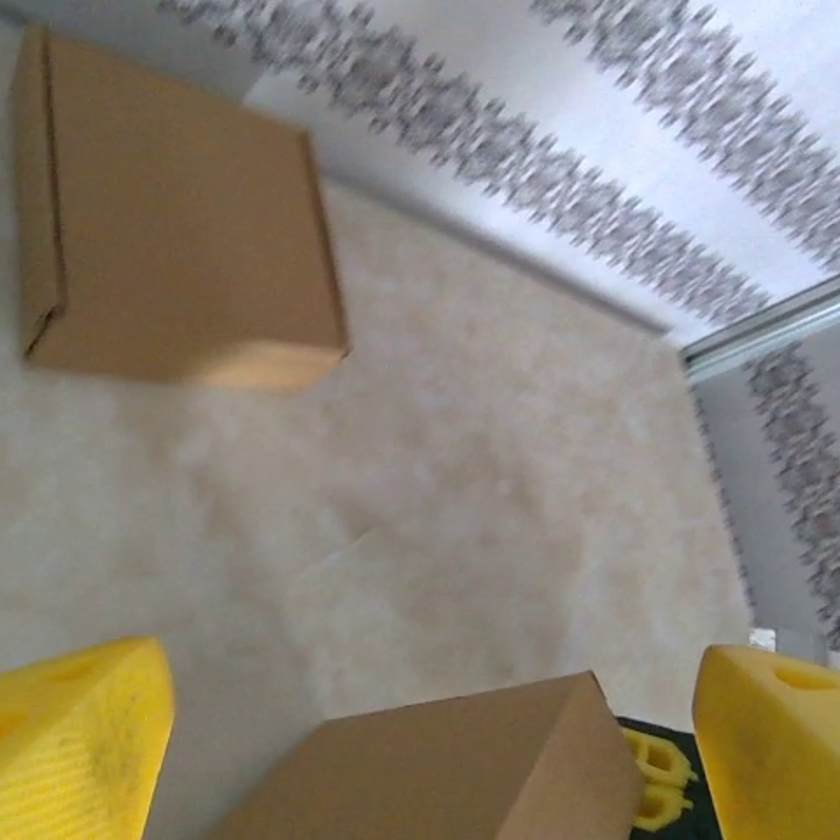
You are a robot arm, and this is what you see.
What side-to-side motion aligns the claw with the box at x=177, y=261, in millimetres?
I'd say 121 millimetres to the left.
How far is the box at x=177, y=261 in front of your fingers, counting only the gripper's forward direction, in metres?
Close to 0.256 metres.
